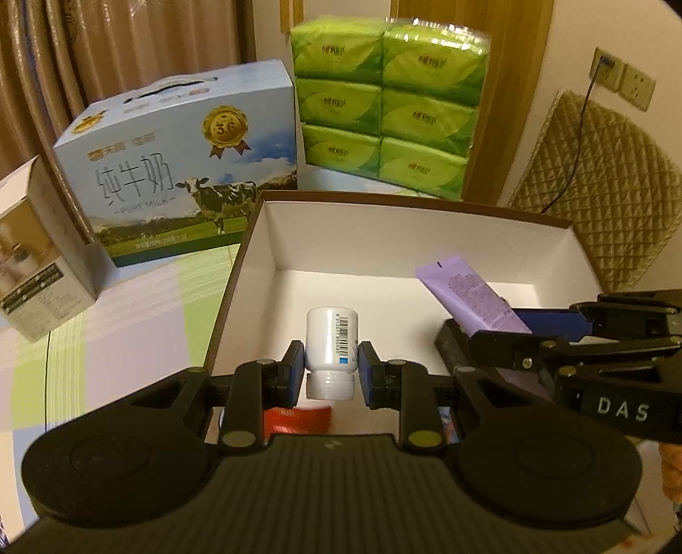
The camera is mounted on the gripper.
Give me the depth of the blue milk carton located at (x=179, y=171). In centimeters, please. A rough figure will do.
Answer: Depth: 30cm.
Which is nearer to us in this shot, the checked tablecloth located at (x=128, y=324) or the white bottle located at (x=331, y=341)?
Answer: the white bottle
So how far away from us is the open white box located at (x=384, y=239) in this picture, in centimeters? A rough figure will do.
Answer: Close to 32cm.
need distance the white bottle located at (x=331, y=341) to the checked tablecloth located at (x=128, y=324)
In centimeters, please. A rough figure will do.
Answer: The distance is about 30cm.
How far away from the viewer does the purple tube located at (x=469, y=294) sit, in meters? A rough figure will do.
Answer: 0.17m from the camera.
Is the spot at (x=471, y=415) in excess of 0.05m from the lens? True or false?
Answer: true
